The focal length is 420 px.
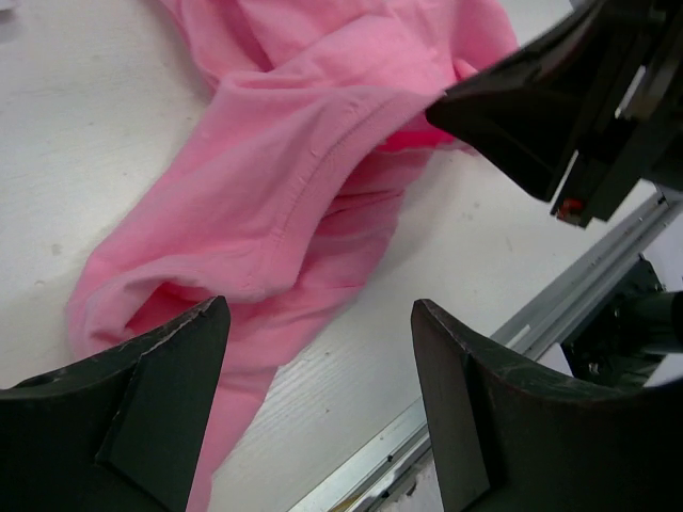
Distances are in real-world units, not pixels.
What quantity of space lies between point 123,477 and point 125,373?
1.9 centimetres

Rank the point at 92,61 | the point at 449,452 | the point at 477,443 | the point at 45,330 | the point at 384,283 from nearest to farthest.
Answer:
1. the point at 477,443
2. the point at 449,452
3. the point at 45,330
4. the point at 92,61
5. the point at 384,283

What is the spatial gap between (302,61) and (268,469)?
0.25 metres

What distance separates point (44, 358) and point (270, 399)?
0.418 feet

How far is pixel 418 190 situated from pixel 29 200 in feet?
0.90

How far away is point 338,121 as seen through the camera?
22.2cm

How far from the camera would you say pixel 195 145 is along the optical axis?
0.24 meters

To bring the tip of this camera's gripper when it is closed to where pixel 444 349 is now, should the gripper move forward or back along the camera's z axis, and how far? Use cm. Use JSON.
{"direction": "back", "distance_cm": 4.6}

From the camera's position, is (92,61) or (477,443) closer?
(477,443)

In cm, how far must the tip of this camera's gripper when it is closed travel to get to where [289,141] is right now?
10.8

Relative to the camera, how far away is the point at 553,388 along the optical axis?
2.70 inches

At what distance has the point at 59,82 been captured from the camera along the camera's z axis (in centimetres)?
24.3

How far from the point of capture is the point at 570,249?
0.45 meters

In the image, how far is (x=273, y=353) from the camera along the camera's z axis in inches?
9.82

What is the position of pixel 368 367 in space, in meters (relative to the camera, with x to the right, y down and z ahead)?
(0.026, 0.078, 0.305)

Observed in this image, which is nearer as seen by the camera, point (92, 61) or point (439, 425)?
point (439, 425)

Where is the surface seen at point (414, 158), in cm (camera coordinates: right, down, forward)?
(5.7, -7.2, 29.7)

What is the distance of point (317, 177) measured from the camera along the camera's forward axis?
23.1 cm

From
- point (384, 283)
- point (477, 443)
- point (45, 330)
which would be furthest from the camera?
point (384, 283)

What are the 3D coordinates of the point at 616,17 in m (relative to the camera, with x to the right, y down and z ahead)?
(0.086, -0.073, 0.126)

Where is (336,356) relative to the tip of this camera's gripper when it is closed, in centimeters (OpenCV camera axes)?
(0.8, 5.1, 14.5)

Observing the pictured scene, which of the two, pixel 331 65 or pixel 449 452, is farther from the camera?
pixel 331 65

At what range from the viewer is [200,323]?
0.12 m

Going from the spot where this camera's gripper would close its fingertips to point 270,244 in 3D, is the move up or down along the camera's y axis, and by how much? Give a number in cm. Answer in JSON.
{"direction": "up", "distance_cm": 2.5}

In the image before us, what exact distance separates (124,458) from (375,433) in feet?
0.81

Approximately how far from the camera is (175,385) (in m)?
0.10

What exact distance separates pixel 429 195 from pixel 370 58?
135 millimetres
